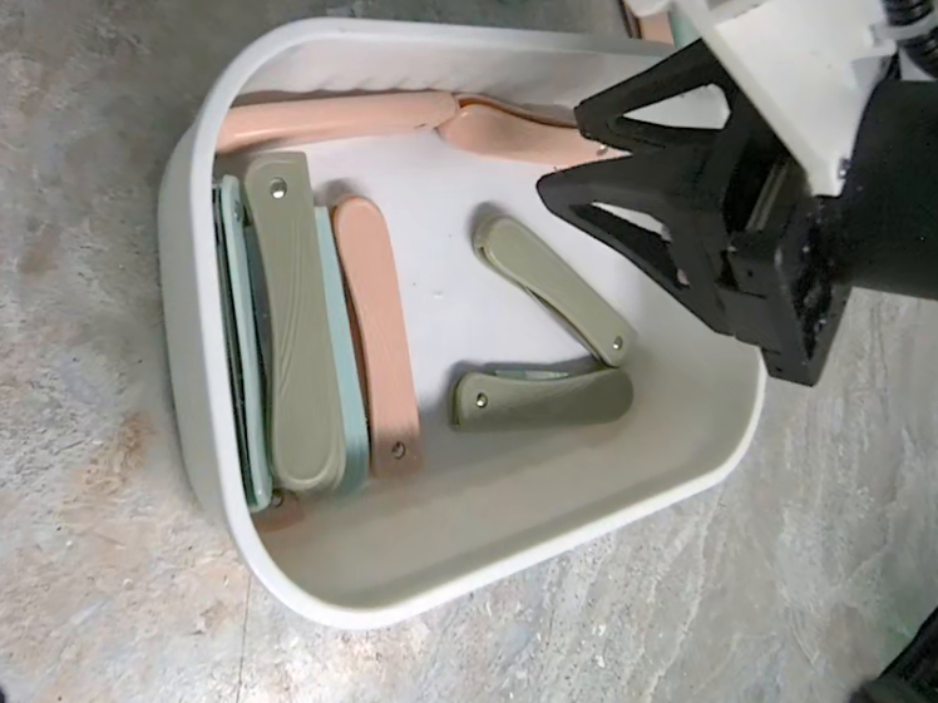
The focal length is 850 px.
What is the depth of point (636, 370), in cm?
38.7
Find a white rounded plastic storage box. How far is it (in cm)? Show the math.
Position in the image: (353, 550)
Endpoints: (346, 19), (522, 568)
Apparent span = √((522 − 346)² + (568 − 19)²) = 577 px
Real span ≈ 17.4 cm
Depth = focal length × real span ÷ apparent span = 850 × 17.4 ÷ 577 = 25.6 cm
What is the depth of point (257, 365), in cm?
26.8
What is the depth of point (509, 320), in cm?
35.6
